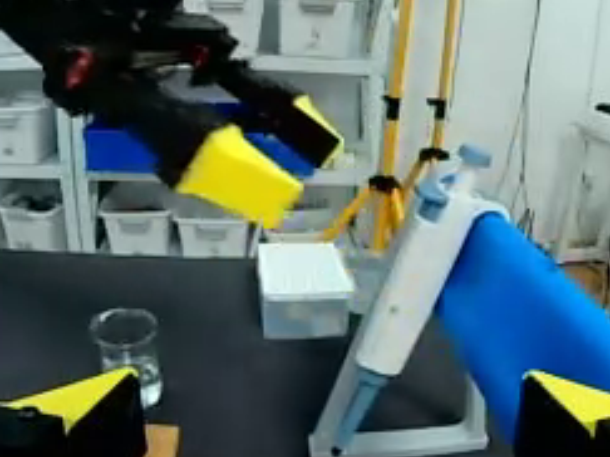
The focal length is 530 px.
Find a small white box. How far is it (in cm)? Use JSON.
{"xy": [302, 284], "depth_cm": 60.2}
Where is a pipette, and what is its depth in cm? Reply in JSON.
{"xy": [397, 284], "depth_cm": 29.0}
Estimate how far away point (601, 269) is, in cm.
253.9
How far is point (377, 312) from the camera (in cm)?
30.0
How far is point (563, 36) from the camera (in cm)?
248.7
